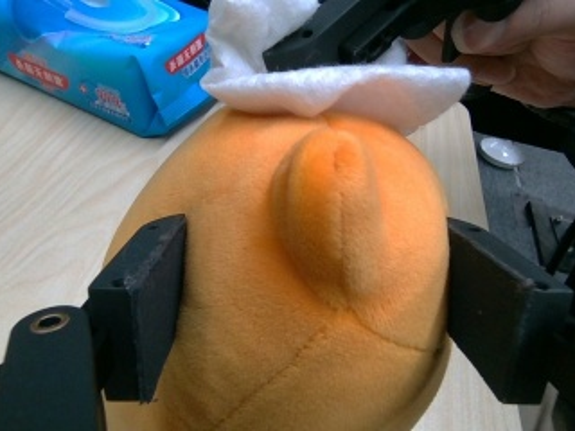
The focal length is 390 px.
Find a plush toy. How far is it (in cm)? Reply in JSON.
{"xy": [311, 347], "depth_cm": 7.2}
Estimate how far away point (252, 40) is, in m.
0.094
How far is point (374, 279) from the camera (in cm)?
7.2
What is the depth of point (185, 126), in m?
0.305
